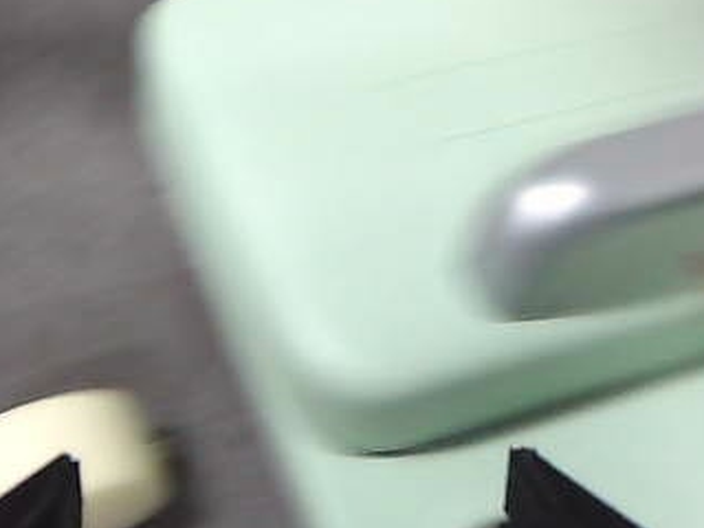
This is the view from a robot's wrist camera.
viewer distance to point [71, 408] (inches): 11
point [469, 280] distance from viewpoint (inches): 10
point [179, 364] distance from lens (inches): 13
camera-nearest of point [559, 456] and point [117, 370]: point [559, 456]
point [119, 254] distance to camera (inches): 14
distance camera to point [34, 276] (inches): 14
